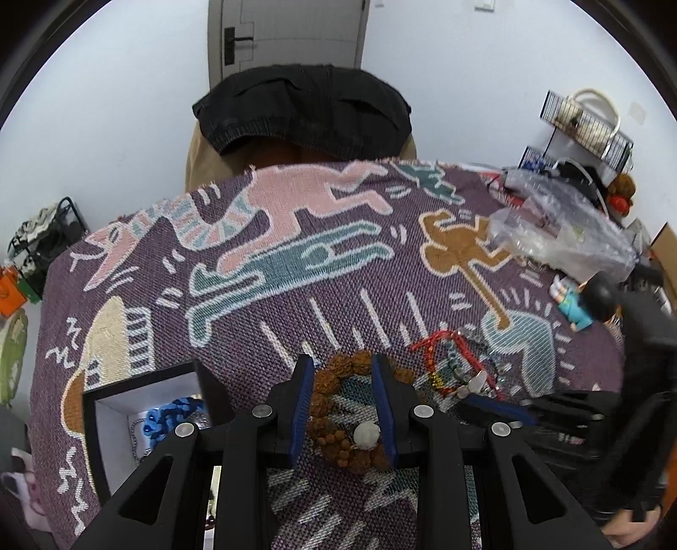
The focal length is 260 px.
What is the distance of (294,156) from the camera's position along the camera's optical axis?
0.532 metres

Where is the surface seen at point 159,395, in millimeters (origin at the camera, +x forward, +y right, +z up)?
(139, -126, -70)

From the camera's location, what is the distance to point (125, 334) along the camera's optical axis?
18.9 centimetres

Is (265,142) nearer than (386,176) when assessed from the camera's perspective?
No

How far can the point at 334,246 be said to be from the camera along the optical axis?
0.281 m

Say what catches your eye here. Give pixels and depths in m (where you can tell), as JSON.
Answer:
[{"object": "clear plastic bag", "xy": [559, 229]}, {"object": "black jewelry box", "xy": [136, 417], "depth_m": 0.144}, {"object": "black garment", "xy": [305, 110], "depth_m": 0.440}, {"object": "purple woven cloth", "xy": [296, 305], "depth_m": 0.232}, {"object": "small figurine", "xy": [576, 305]}, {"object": "brown seed-bead bracelet", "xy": [339, 440]}]

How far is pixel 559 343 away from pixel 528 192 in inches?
9.20

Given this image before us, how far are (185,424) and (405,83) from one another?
143.3 centimetres

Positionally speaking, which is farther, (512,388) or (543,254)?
(543,254)

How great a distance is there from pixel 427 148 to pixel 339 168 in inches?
36.50

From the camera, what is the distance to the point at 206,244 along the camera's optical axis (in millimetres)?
268

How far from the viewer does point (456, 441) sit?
6.1 centimetres

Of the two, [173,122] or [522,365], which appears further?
[173,122]

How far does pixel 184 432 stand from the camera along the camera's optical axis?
63 millimetres

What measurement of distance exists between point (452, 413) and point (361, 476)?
0.088m

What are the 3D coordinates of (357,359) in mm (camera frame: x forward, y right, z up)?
(195, 13, -50)

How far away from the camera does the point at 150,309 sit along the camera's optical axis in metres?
0.210

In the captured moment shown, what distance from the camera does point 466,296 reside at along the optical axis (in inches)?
10.16
